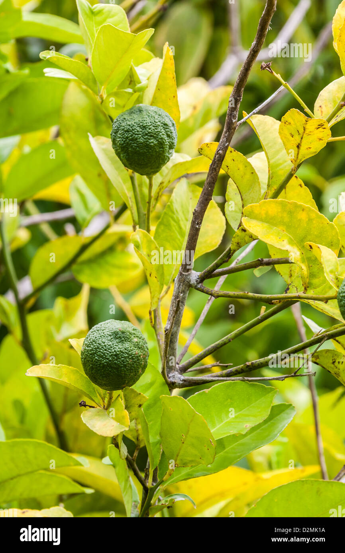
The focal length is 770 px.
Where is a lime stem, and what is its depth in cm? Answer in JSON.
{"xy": [149, 203], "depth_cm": 51.2}
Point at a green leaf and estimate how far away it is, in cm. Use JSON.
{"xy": [79, 141], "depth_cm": 63.8}
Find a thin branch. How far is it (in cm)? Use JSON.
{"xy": [313, 391], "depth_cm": 65.3}
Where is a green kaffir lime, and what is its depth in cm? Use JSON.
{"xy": [114, 354], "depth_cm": 45.1}
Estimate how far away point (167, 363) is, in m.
0.498
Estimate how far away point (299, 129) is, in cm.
45.8
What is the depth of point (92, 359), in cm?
45.5
